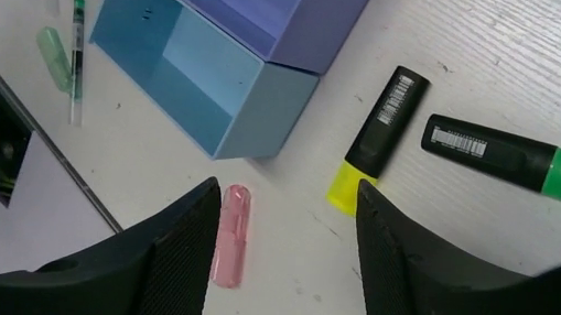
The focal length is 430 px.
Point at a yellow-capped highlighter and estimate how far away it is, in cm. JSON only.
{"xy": [383, 132], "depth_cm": 28.1}
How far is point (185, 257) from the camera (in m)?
0.104
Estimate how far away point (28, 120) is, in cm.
53.6
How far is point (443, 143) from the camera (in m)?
0.263
